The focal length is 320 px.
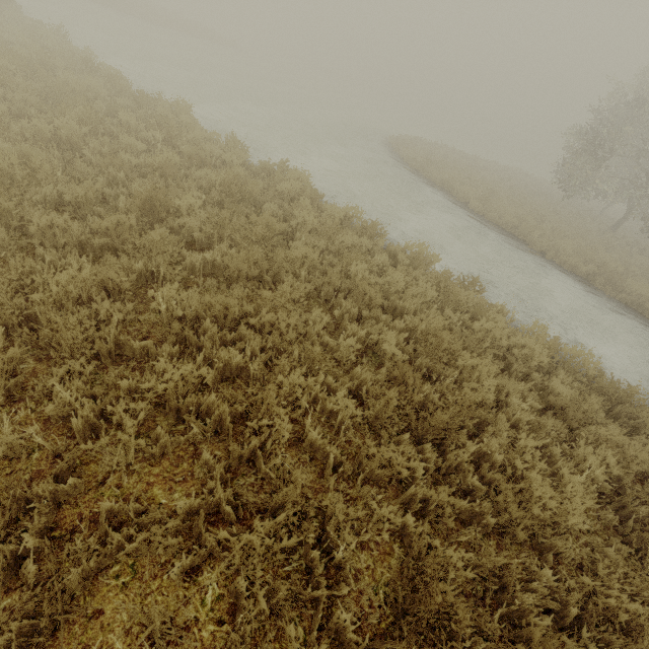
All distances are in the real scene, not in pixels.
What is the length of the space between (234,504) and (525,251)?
1389cm

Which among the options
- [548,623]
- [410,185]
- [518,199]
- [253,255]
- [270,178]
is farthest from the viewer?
[518,199]

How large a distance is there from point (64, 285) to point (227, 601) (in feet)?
10.9

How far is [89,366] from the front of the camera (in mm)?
3082

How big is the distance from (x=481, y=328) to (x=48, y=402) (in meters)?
5.94

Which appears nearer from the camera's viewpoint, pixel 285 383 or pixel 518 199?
pixel 285 383

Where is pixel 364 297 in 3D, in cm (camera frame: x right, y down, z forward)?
(66, -44, 536)

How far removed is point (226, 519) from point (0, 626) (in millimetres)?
1359

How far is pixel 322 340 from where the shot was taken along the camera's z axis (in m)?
4.67

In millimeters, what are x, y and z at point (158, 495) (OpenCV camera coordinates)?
(-1400, 1443, 2740)

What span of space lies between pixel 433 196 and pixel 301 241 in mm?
11076

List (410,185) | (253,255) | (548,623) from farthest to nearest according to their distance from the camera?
(410,185) > (253,255) > (548,623)

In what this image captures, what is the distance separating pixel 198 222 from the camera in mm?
5480

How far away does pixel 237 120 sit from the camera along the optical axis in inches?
567

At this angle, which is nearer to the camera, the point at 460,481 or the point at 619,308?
the point at 460,481

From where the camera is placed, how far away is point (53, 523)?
2395mm

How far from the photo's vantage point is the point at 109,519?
252 cm

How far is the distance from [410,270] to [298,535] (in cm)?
512

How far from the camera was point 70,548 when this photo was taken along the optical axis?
2.22m

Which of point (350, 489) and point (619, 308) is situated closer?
point (350, 489)

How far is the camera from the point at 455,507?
3.31m
